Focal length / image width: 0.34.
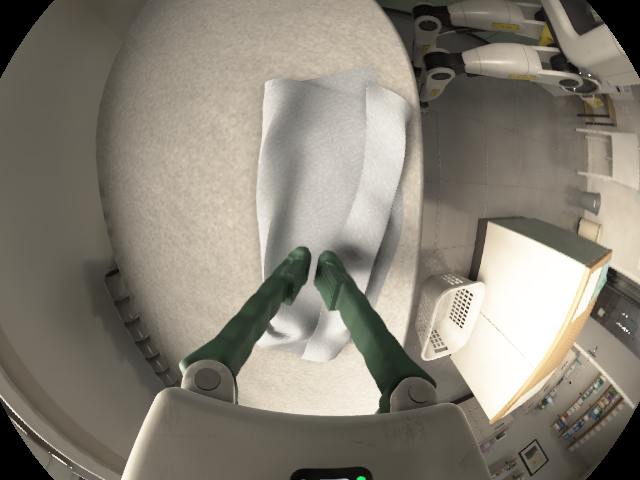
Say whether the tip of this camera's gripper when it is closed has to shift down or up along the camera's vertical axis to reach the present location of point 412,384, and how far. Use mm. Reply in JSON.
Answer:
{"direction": "down", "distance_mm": 35}

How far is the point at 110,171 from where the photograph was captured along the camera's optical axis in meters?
0.15

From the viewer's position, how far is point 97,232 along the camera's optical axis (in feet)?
0.88

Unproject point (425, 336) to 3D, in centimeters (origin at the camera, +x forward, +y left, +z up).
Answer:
(114.2, -65.6, -60.0)

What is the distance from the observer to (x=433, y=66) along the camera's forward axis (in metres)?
0.43

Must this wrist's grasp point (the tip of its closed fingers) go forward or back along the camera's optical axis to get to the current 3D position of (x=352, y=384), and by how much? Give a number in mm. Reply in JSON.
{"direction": "forward", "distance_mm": 98}

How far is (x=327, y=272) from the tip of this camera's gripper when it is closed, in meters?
0.03

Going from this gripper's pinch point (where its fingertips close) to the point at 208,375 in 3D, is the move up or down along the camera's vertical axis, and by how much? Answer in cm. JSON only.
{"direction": "down", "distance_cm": 2.4}

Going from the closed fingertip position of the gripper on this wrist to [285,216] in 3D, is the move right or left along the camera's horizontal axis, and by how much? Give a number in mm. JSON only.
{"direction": "left", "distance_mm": 23}

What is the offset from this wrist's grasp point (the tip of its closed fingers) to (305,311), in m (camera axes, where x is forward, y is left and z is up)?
(0.031, 0.008, -0.050)

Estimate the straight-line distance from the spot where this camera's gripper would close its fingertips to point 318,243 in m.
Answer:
0.03

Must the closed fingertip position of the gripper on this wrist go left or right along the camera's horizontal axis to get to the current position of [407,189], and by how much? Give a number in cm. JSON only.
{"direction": "right", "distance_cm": 8.8}

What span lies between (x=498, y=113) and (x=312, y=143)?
1.62 meters

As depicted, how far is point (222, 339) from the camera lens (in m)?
0.07

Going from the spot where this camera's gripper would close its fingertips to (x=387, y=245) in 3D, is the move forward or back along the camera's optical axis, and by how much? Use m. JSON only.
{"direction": "forward", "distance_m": 0.027}

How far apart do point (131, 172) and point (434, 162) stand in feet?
4.11

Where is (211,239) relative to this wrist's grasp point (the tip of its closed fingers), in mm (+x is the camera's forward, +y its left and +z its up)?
(15, 99, 22)

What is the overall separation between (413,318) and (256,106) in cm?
154.5

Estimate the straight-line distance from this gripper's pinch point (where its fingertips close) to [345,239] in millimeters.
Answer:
41

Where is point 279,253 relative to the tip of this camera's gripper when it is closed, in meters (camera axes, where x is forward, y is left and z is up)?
(0.015, 0.030, 0.009)
